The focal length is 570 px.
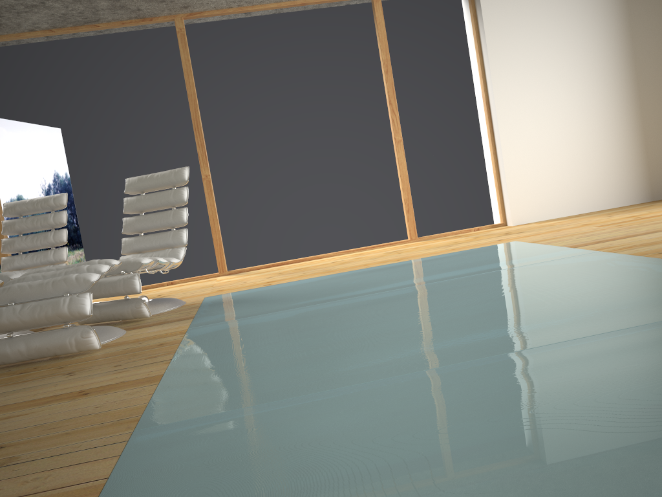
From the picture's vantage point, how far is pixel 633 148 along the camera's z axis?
580 cm

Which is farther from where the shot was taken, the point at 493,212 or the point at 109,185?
the point at 493,212

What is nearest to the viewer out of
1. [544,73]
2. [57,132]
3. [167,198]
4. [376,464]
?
[376,464]

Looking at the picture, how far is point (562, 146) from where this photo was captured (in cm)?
569

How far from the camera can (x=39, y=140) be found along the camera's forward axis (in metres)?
5.17

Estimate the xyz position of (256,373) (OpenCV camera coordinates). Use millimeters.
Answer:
(-265, 505, 2035)

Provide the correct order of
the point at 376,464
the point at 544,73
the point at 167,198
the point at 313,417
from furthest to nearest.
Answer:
the point at 544,73, the point at 167,198, the point at 313,417, the point at 376,464

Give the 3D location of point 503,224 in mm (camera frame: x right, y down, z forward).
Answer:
(1736, -65, 5775)

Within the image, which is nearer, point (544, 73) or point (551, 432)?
point (551, 432)

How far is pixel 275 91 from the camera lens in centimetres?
544

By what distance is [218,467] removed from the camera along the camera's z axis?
1.33 m

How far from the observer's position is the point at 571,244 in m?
3.86

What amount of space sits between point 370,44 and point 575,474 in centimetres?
502

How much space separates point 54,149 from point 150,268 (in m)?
2.17

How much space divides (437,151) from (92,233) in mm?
3370

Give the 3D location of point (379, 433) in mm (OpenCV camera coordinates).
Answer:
(115, 483, 1372)

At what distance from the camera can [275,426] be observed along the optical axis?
1.52 meters

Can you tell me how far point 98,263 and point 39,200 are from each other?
6.49 feet

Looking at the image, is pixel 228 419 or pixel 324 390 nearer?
pixel 228 419

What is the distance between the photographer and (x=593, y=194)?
5760mm

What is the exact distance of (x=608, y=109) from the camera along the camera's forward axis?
574 centimetres

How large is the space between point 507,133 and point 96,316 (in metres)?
4.06

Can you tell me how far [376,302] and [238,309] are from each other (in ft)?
3.02
